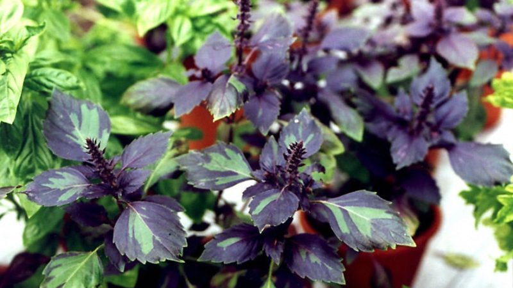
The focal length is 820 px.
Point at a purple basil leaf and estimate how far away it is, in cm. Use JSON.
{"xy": [363, 221], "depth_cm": 47.5}
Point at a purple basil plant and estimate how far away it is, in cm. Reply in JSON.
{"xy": [111, 182], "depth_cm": 48.3}
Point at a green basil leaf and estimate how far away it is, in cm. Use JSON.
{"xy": [52, 80], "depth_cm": 53.3}
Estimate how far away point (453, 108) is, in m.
0.58
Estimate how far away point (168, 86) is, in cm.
56.4
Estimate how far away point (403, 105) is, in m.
0.60
